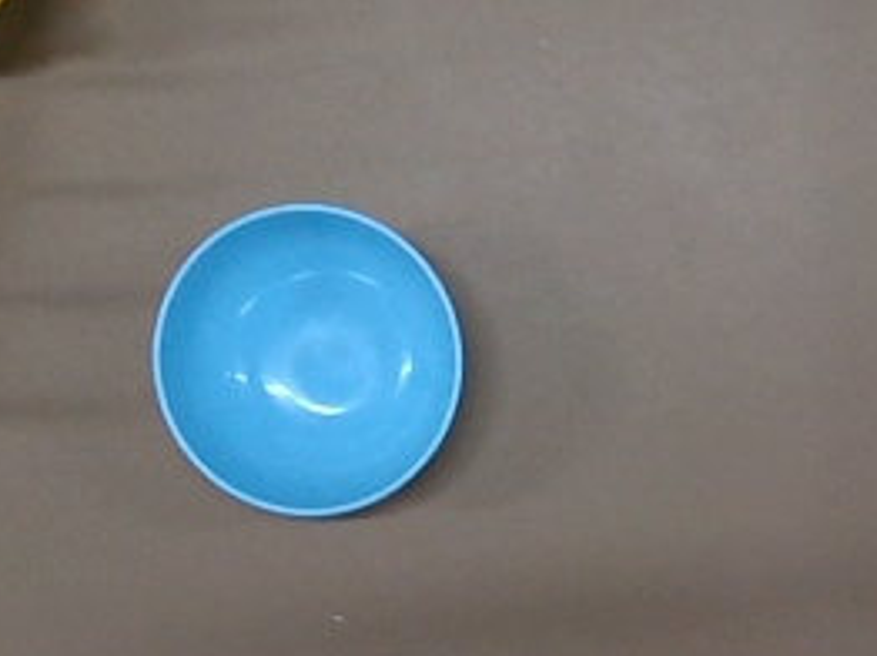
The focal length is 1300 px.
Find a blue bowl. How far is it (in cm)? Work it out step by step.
Location: (306, 339)
Edges: (307, 205), (307, 517)
Size in the image = 517 - 205 = 312 px
True size ≈ 13.9 cm
Distance from the camera = focal length × true size / size in the image = 1300 × 13.9 / 312 = 57.9 cm
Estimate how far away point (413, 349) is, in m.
0.592
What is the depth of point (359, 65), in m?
0.595
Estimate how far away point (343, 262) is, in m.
0.584
